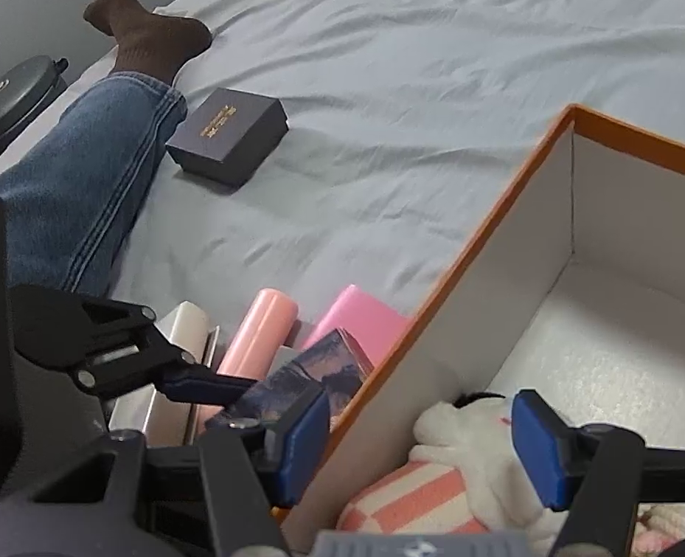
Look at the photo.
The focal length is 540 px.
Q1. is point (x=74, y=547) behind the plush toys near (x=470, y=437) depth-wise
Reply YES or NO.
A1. NO.

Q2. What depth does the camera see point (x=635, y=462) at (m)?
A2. Point (x=635, y=462) sits about 0.074 metres away.

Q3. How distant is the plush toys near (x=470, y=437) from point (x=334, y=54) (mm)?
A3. Looks like 416 millimetres.

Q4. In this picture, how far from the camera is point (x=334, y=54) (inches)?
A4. Looks like 19.9 inches.

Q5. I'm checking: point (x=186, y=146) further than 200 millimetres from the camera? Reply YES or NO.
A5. YES.

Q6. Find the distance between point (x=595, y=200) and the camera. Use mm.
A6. Around 248 millimetres.

